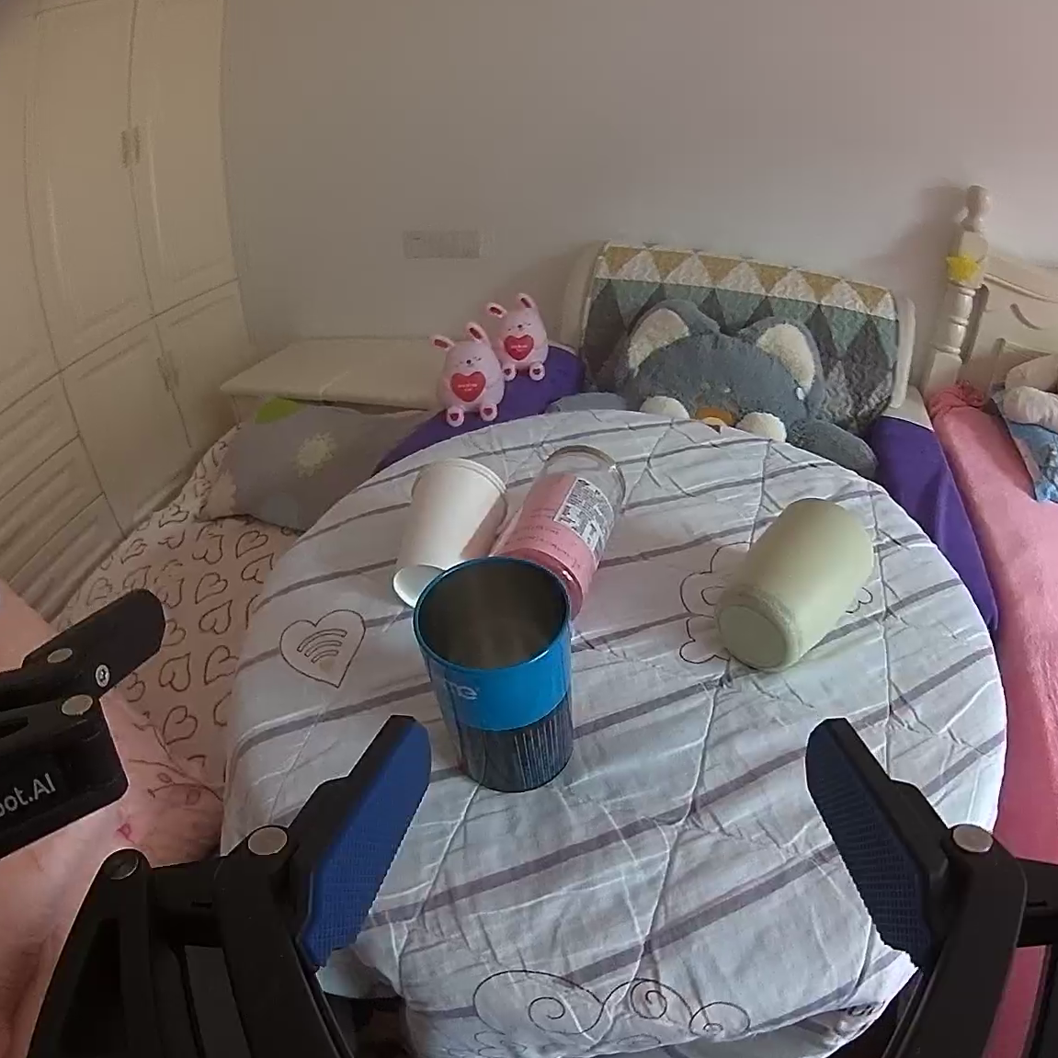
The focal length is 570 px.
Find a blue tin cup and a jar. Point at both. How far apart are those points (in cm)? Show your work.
Blue tin cup: at (490, 621), depth ≈ 25.1 cm
Jar: at (562, 526), depth ≈ 34.9 cm
Gap across the image ≈ 5.7 cm
Depth gap = 34.9 − 25.1 = 9.8 cm
Straight-line distance = √(gap across the image² + depth gap²) = √(5.7² + 9.8²) = 11.3 cm
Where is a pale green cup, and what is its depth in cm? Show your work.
Position in the image: (812, 559)
Edge pixels: (751, 548), (837, 621)
Size in the image = √((837 − 751)² + (621 − 548)²) = 113 px
Actual size ≈ 7.0 cm
Depth = focal length × actual size ÷ size in the image = 570 × 7.0 ÷ 113 = 35.3 cm
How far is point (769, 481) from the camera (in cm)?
51.3
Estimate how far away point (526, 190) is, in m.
1.166
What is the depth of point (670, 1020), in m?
0.196
